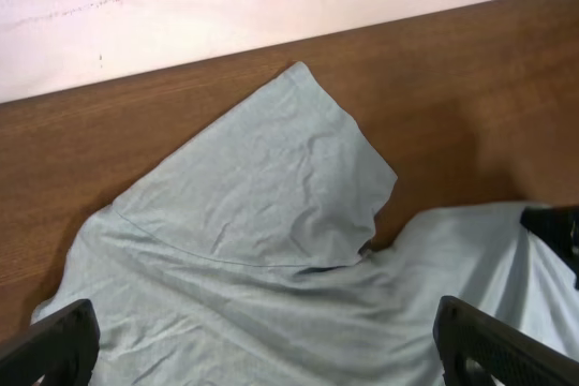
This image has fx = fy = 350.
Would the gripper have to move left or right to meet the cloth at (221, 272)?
Easy: left.
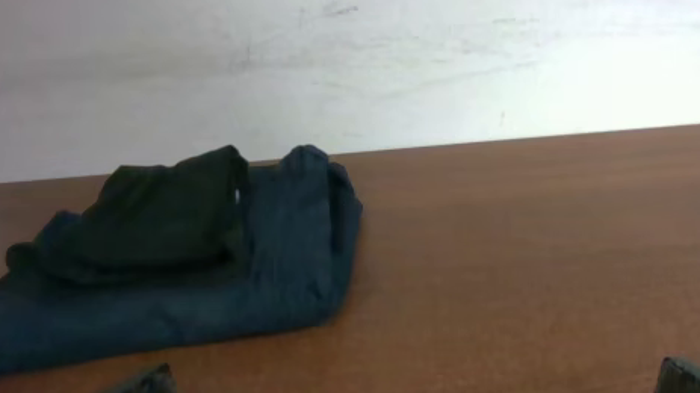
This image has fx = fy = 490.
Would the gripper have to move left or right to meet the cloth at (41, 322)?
Easy: left.
